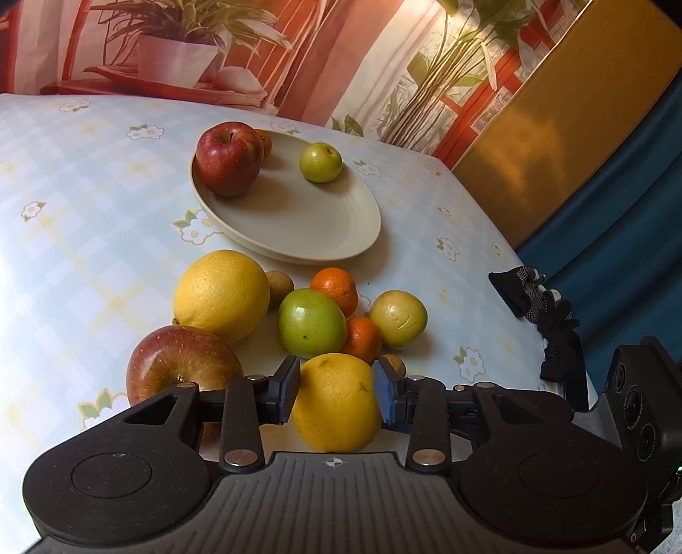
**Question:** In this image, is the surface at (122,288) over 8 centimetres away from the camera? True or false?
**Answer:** true

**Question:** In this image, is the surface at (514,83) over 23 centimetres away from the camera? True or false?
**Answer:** true

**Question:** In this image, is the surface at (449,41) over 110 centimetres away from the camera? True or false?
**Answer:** false

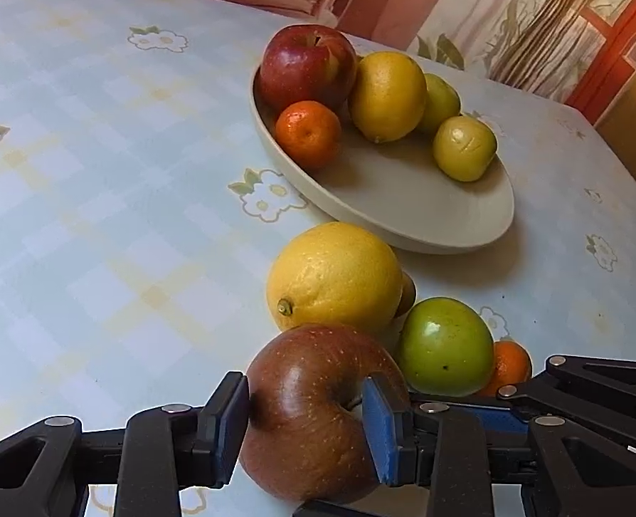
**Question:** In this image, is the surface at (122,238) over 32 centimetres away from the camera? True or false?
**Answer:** false

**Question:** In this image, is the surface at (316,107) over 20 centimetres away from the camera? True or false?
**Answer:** true

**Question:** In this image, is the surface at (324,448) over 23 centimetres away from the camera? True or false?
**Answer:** false

